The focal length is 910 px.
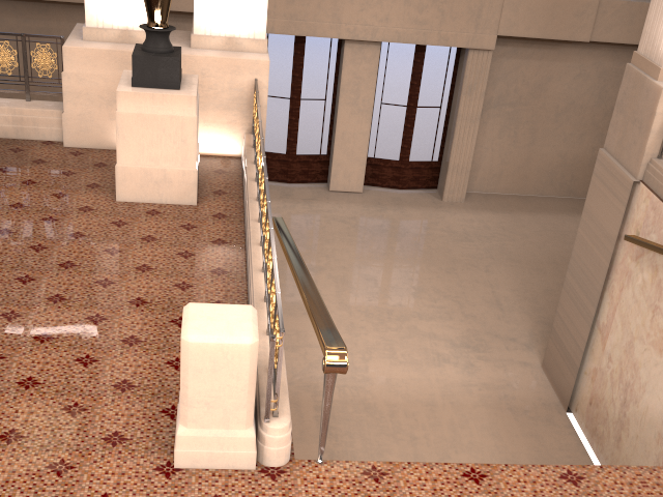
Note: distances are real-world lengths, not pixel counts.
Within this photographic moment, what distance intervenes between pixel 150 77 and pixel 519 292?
25.9ft

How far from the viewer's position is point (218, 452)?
4.79 m

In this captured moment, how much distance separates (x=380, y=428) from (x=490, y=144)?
8.42 m

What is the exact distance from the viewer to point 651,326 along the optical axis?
369 inches

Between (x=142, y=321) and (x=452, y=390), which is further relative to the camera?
(x=452, y=390)

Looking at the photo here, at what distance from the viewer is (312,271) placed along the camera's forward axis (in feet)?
45.9

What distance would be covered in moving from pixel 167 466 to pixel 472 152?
507 inches

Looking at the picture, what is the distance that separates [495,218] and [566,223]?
4.27 feet

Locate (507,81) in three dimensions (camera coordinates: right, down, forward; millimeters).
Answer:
(3131, -2945, 16996)

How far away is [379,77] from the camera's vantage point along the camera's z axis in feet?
54.6

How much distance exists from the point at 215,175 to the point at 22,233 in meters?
2.15

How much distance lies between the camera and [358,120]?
16.5 metres

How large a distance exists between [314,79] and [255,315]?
1213 cm

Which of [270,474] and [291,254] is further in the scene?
[291,254]

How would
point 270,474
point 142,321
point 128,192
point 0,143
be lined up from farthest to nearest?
point 0,143 > point 128,192 > point 142,321 > point 270,474

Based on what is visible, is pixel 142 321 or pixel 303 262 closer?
pixel 142 321

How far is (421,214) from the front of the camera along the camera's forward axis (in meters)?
16.5

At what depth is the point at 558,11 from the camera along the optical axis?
15.9 m

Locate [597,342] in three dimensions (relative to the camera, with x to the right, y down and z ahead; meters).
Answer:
(3.07, 1.09, 10.60)

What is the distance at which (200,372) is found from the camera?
15.1 feet

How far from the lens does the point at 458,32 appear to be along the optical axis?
15.9 meters

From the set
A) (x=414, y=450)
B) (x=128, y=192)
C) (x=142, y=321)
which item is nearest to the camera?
(x=142, y=321)

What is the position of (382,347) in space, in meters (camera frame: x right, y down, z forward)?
(0.68, 1.32, 12.13)
